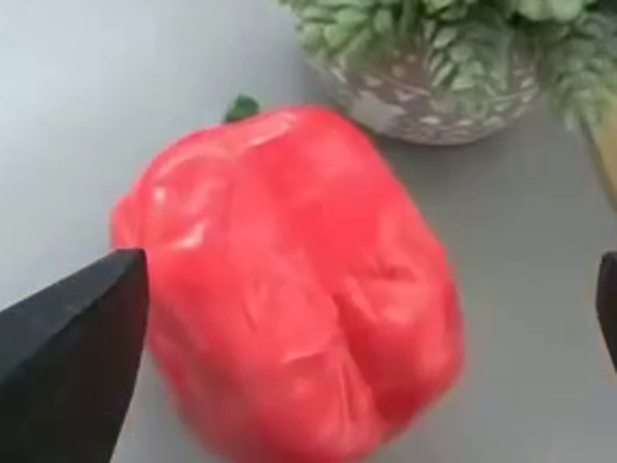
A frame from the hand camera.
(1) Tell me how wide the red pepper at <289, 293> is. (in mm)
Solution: 65 millimeters
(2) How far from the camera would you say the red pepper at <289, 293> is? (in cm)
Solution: 14.3 centimeters
